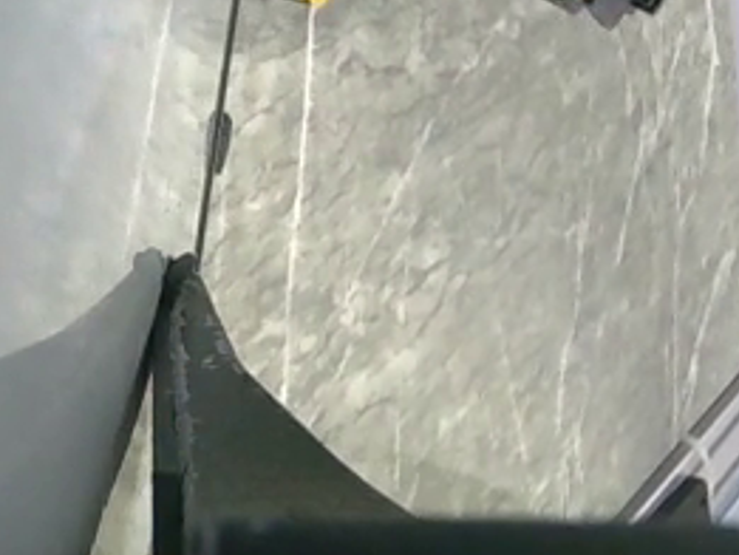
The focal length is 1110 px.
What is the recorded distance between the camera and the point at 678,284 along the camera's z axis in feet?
2.333

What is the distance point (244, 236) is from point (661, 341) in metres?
0.368

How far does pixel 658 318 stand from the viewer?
693 mm

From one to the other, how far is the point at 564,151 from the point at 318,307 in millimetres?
202

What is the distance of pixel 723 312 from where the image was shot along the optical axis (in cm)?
77.2

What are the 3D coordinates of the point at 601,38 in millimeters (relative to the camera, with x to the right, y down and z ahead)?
(121, -128, 609)

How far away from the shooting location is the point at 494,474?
0.559 meters

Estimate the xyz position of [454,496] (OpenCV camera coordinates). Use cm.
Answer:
(3.6, 9.9, 53.3)

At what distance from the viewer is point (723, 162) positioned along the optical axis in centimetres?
75.4

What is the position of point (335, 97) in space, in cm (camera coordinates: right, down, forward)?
(-1.4, -7.1, 43.6)

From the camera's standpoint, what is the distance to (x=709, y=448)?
2.508 ft

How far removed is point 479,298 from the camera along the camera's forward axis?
534 millimetres

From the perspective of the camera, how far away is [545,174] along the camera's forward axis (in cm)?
57.2

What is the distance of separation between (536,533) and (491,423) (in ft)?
1.716

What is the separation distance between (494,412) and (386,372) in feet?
0.302

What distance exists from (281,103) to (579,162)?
23.4 cm

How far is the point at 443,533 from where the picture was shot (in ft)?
0.115

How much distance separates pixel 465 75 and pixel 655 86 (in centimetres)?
19.7
